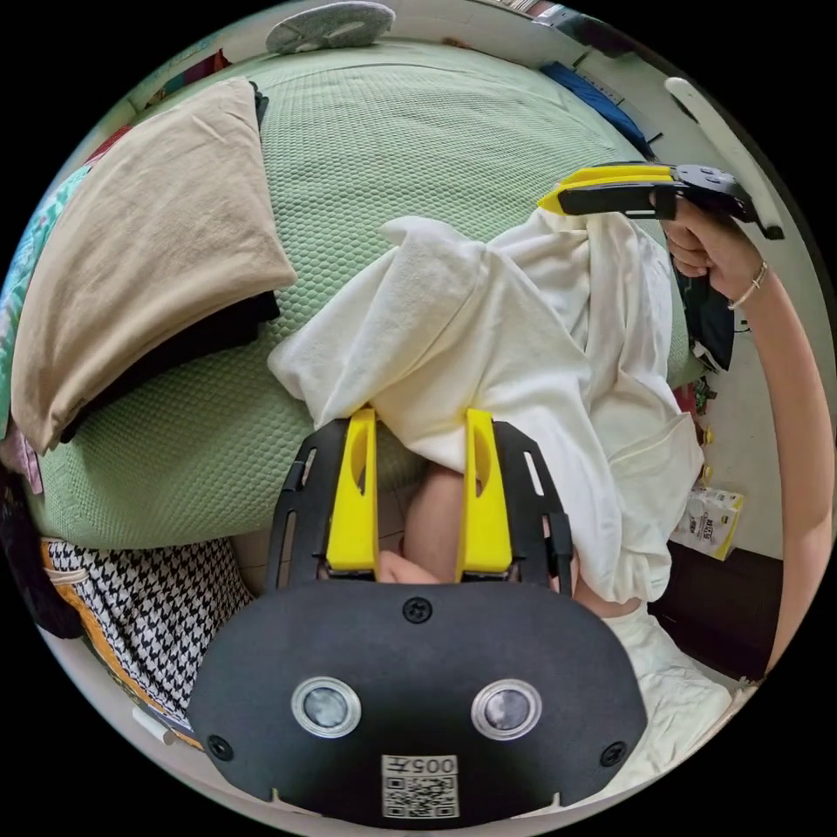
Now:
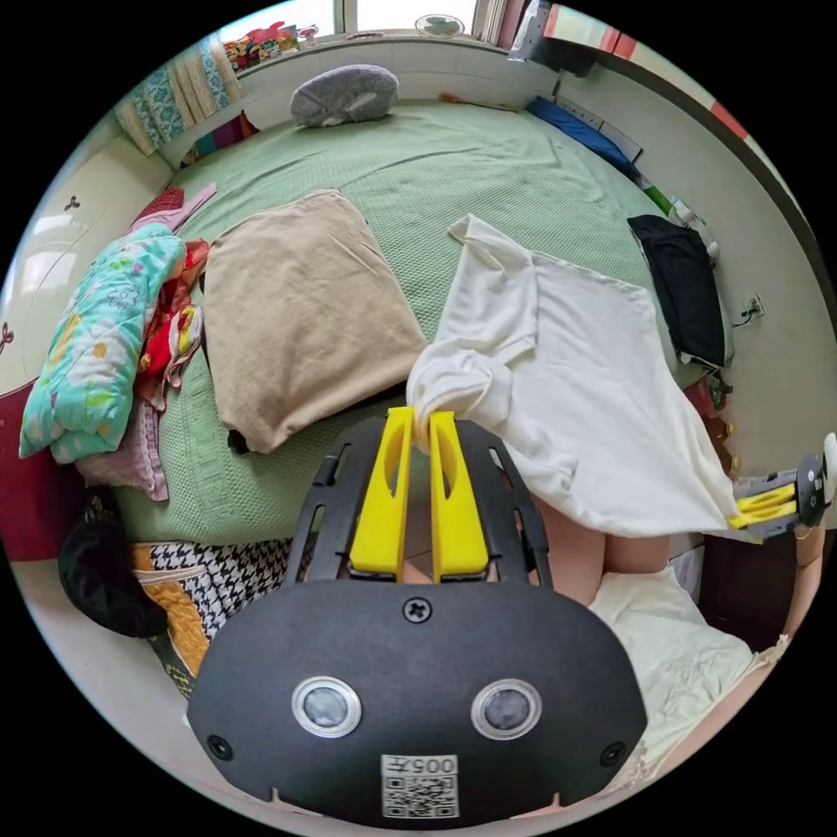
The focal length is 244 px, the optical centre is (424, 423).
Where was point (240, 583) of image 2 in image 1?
[123, 590]
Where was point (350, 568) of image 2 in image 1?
on the gripper
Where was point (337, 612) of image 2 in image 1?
on the gripper
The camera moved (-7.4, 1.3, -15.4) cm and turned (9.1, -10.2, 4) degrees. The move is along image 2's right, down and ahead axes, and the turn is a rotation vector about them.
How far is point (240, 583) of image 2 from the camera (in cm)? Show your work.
Match in image 1: (123, 590)
Lens distortion: too large to triangulate
Estimated depth: about 29.7 cm
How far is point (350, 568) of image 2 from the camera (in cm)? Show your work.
Match in image 1: it moves with the camera, so can't triangulate
Estimated depth: about 6.2 cm
